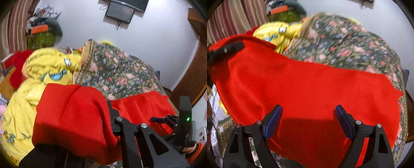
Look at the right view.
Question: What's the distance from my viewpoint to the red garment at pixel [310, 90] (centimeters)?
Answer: It's about 15.0 centimeters away.

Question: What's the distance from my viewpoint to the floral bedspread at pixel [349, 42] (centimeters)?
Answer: It's about 33.3 centimeters away.

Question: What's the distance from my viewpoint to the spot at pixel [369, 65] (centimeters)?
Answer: It's about 21.5 centimeters away.

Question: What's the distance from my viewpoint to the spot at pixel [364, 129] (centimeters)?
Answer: It's about 5.6 centimeters away.

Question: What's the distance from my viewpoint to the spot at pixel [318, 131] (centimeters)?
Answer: It's about 10.6 centimeters away.

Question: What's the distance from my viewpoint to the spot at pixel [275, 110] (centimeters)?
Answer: It's about 9.4 centimeters away.

